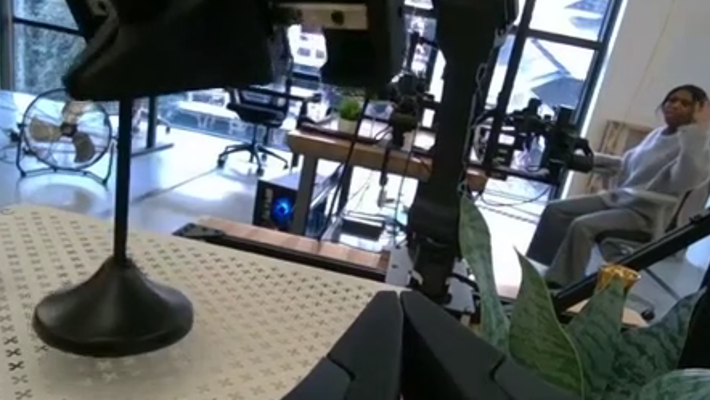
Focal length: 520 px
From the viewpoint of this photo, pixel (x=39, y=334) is 23.7 centimetres away.
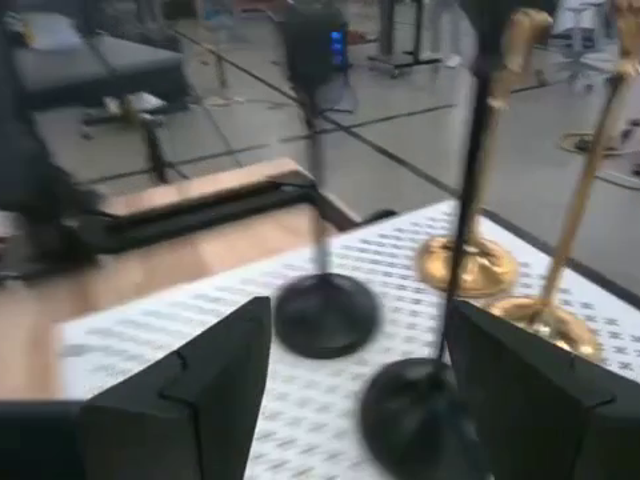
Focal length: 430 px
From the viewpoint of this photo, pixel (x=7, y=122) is 49.7 centimetres away.
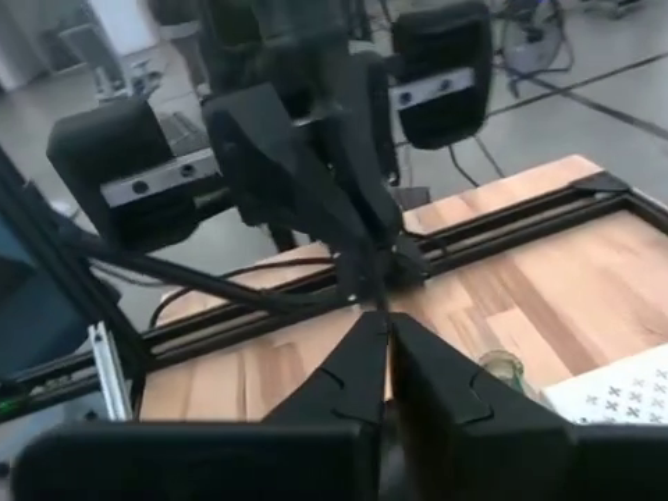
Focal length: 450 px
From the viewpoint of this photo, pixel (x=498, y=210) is 68.6 centimetres away.
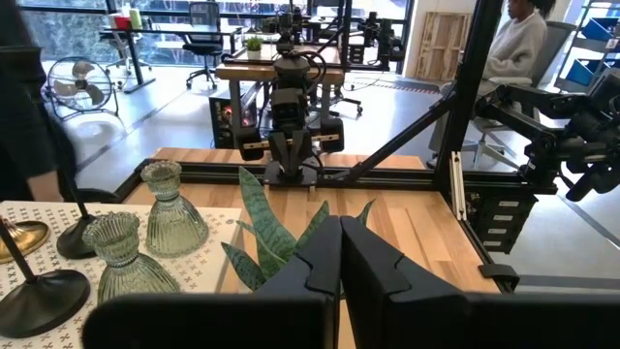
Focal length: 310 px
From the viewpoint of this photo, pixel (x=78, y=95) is 323.2 centimetres away.
